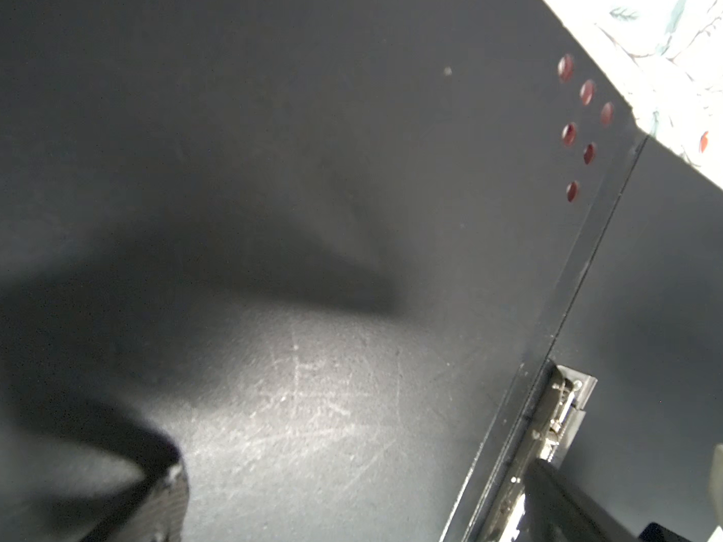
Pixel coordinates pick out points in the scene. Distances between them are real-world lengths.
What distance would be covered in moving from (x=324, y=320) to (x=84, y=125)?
2.72 inches

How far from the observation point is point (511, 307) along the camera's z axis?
0.14 metres

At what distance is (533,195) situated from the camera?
0.13 meters

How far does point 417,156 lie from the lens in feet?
0.34

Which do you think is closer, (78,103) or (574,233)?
(78,103)

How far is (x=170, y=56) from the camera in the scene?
7.1 cm

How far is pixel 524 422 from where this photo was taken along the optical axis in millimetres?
166

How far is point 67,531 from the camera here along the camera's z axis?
0.08 meters

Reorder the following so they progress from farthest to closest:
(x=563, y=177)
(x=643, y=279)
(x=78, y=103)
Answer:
1. (x=643, y=279)
2. (x=563, y=177)
3. (x=78, y=103)

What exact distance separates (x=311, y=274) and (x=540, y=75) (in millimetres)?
100

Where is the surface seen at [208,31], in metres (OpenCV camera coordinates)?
(-0.032, -0.047, 0.073)

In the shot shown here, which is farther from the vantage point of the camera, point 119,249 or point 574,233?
point 574,233

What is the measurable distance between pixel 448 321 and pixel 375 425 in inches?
1.74

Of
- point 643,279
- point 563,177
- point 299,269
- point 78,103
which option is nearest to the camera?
point 78,103

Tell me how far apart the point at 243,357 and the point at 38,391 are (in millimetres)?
43

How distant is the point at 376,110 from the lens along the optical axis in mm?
95

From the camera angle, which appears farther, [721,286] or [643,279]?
[721,286]

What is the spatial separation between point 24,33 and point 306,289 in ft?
0.24

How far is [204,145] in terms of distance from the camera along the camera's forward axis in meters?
0.08

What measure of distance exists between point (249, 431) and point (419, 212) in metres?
0.08

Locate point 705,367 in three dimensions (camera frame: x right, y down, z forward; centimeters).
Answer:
(24.9, 6.5, 25.1)

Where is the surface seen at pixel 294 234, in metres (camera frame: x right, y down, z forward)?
(-0.018, -0.009, 0.092)

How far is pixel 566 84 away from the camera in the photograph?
0.13 meters
